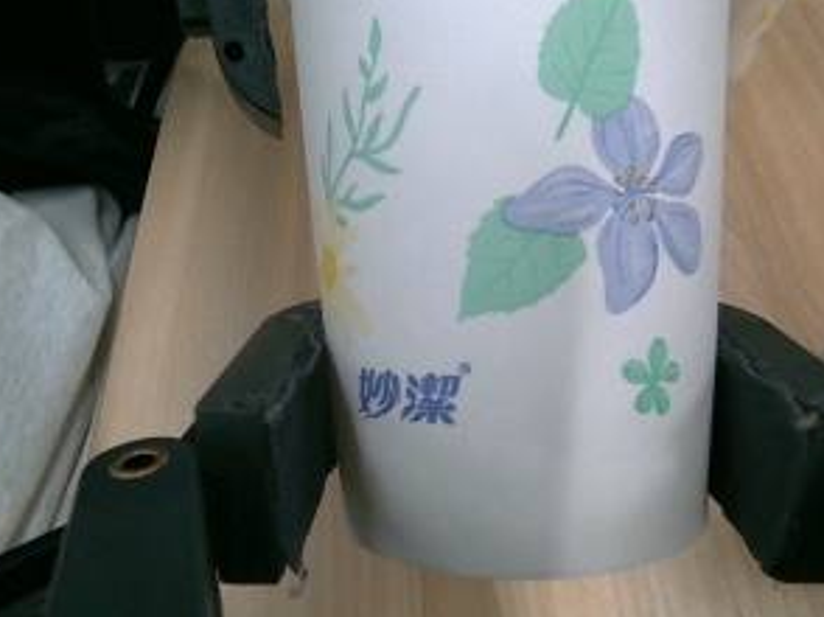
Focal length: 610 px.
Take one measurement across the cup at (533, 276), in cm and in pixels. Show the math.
Real span ≈ 5.1 cm
Opposite edges: (320, 276), (716, 276)
Span in pixels = 716 - 320 = 396 px
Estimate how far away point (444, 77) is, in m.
0.066
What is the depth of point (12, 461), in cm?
19.9
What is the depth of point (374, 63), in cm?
6.8
